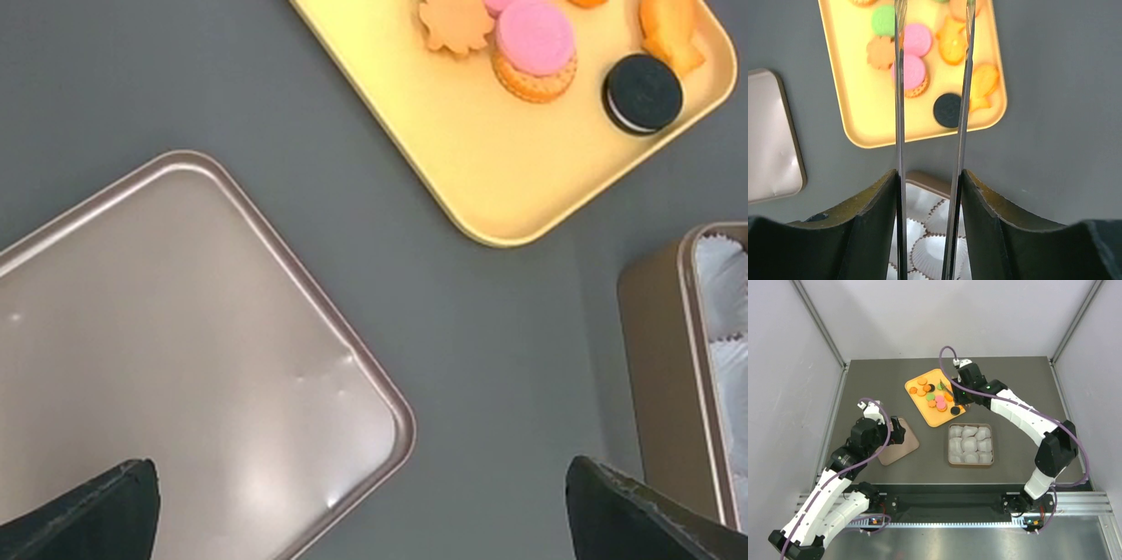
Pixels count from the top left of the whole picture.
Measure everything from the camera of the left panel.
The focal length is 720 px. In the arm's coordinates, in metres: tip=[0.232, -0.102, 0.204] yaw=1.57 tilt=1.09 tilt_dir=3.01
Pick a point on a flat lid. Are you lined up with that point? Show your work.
Flat lid: pixel (128, 402)
Spot straight below the gripper: (264, 507)
Error right in the image ≈ -0.063 m
Error up in the image ≈ 0.046 m
Image right, in the arm's axes = (cos(yaw), sin(yaw)) = (cos(1.57), sin(1.57)) = (0.001, 1.000)
Image up, in the arm's axes = (-sin(yaw), cos(yaw)) = (-1.000, 0.001)
Move = error right · image right + error up · image up = -0.063 · (0.001, 1.000) + 0.046 · (-1.000, 0.001) = (-0.046, -0.063) m
Goal = tip + move = (0.232, -0.102) + (-0.046, -0.063) = (0.186, -0.165) m
Distance to move = √((-0.046)² + (-0.063)²) = 0.078 m
Lined up (within 0.02 m)? 0.078 ≥ 0.02, so no
